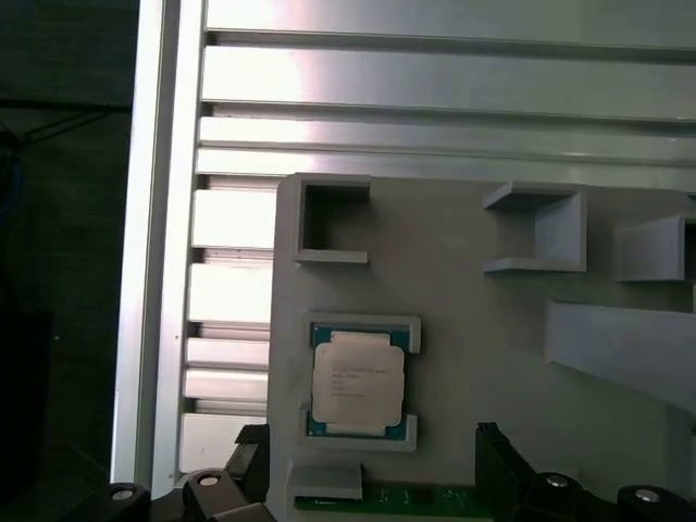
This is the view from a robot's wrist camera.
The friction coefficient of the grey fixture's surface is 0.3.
Input: which is deeper the spot at pixel (x=413, y=294) or the spot at pixel (x=38, y=195)
Output: the spot at pixel (x=38, y=195)
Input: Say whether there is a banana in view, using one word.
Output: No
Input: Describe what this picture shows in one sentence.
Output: A computer processor and a green circuit board sit in a grey fixture on a slotted metal surface, with black gripper parts visible along the bottom edge.
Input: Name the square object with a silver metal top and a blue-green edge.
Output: A computer processor (CPU).
Input: Please tell me whether the thin green stick at pixel (x=413, y=499) or the spot at pixel (x=235, y=487) is farther from the camera.
Output: the thin green stick at pixel (x=413, y=499)
Input: Taking depth into account, what's the distance between the spot at pixel (x=220, y=290) and the cpu at pixel (x=358, y=381)?
Output: approx. 8.8 cm
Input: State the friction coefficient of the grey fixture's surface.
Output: 0.3
